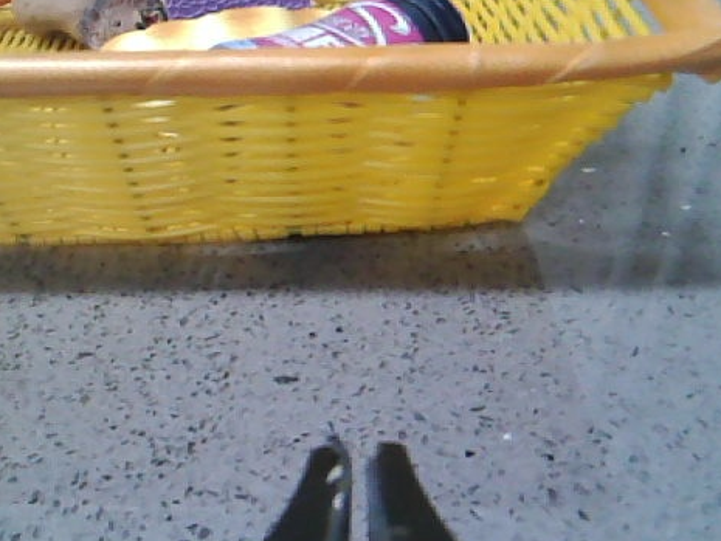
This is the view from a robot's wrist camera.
**How far would I have to move to get from the surface at 200,213 to the surface at 583,453 in a straight line? I need it in cm.**
~11.8 cm

**How far would I have to move to get from the surface at 239,262 to the surface at 521,490 in a straight line? I need it in cm.**
~11.2 cm

**How far would I have to move to get from the surface at 386,33 to the surface at 408,65 in a straight line? I need it in cm.**
~7.6 cm

**Which is the more faraway one, the surface at 408,65 or the surface at 669,312?**
the surface at 669,312

**What distance is the surface at 521,490 from the camera at? I need it in cm.**
~16.3 cm

